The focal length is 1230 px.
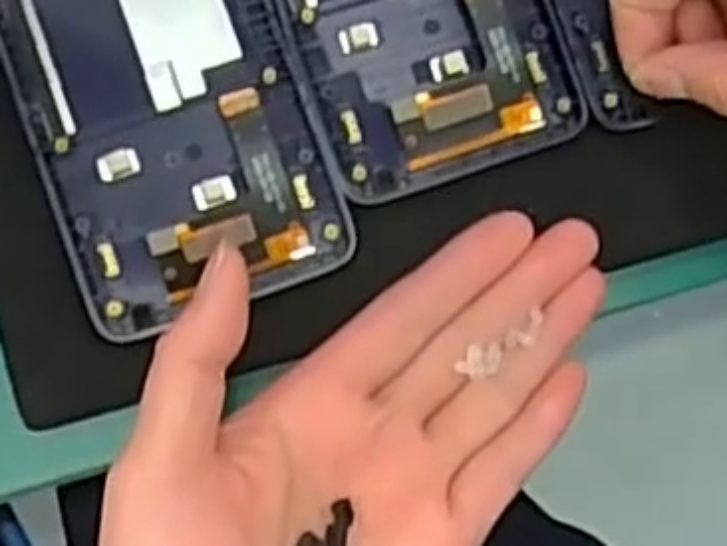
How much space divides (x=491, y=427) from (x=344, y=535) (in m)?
0.052

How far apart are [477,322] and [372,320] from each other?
3.1 centimetres

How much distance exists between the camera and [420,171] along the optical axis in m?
0.368

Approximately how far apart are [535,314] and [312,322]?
0.215ft

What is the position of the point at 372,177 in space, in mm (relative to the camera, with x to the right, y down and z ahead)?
(3, -29, 366)

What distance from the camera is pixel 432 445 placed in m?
0.353

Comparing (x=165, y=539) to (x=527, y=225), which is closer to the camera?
(x=165, y=539)

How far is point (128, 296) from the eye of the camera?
1.172 feet

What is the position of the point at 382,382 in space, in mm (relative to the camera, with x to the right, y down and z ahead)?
(5, 31, 351)

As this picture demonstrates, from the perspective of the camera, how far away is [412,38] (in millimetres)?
371

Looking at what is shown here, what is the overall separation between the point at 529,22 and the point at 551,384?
110 millimetres

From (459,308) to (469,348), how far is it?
12mm

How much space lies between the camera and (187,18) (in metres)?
0.365

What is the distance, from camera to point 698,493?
1046mm

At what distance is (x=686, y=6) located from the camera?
0.360 meters

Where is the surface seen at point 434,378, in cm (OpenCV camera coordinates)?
(2.0, 3.0, 35.6)

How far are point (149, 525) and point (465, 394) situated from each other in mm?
98

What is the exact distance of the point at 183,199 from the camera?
0.364 metres

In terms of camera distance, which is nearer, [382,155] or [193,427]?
[193,427]

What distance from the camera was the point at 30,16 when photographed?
1.184 feet
